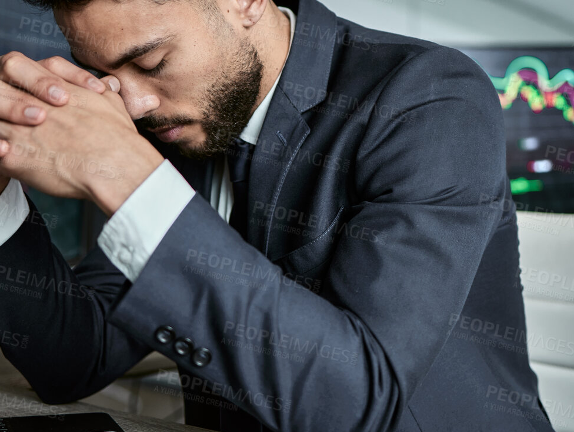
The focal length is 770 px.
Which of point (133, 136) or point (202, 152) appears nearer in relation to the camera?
point (133, 136)

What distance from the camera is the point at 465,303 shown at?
1029 millimetres

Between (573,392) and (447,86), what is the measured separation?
520 mm

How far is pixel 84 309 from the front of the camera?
1.00 meters

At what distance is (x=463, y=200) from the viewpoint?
89 centimetres

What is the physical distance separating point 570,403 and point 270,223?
533 mm

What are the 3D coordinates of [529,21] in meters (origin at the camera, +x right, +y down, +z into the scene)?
(1.31, -1.06, 4.18)

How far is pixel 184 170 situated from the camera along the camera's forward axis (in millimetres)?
1216

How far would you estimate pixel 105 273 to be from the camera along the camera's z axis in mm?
1172

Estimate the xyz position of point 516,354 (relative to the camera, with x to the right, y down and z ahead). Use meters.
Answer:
(0.31, 0.19, 1.07)

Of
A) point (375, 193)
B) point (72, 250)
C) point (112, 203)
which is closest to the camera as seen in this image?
point (112, 203)

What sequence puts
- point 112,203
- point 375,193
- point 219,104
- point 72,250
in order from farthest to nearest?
point 72,250
point 219,104
point 375,193
point 112,203

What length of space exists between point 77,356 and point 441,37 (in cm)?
371

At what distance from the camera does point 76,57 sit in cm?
100

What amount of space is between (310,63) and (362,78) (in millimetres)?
86

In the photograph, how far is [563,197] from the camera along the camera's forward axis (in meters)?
3.93

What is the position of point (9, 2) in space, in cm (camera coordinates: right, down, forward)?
(-53, -41, 143)

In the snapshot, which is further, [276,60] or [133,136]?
[276,60]

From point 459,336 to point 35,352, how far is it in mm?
530

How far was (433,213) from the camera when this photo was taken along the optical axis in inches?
33.3

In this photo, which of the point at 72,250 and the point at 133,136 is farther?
the point at 72,250

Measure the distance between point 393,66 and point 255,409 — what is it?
19.8 inches

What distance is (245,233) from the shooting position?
1096 mm
